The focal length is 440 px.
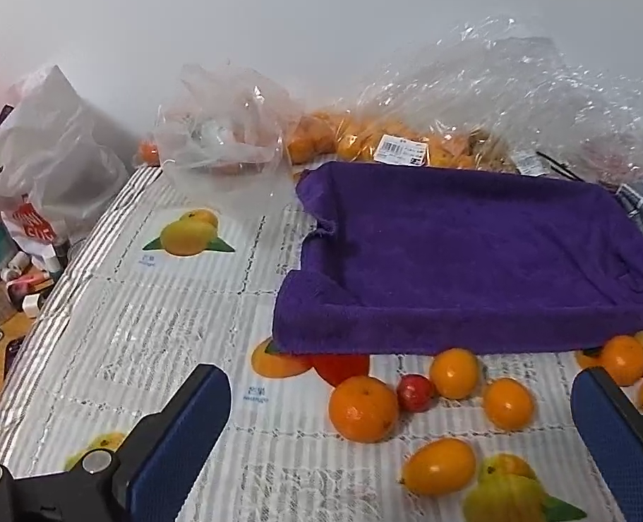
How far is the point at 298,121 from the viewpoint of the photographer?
50.5 cm

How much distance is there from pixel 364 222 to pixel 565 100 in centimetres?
34.4

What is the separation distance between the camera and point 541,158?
0.47 metres

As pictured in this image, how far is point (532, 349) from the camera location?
0.29m

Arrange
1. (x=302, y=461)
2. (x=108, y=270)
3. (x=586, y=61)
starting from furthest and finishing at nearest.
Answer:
(x=586, y=61), (x=108, y=270), (x=302, y=461)

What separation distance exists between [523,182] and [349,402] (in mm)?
332

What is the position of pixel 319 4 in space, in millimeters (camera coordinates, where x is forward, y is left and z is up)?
(487, 15, 326)

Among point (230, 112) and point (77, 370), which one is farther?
point (230, 112)

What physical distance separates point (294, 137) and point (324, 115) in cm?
7.2

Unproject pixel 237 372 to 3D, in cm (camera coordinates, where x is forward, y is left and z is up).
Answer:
(29.0, 6.0, -7.6)

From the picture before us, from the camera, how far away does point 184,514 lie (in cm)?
20.9

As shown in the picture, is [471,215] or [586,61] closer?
[471,215]

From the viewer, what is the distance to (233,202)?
1.459 feet

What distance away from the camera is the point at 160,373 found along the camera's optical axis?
11.26 inches

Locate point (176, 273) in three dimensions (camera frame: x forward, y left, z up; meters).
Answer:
(0.365, 0.128, -0.011)

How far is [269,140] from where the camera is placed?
14.84 inches

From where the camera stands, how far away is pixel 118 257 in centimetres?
37.8

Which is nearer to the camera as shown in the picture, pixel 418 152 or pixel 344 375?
pixel 344 375

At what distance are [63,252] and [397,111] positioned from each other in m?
0.48

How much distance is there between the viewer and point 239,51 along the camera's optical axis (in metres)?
0.53

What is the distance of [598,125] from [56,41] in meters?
0.83

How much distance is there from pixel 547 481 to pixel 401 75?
19.28 inches

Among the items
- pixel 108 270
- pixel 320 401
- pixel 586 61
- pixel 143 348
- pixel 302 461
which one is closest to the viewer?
pixel 302 461
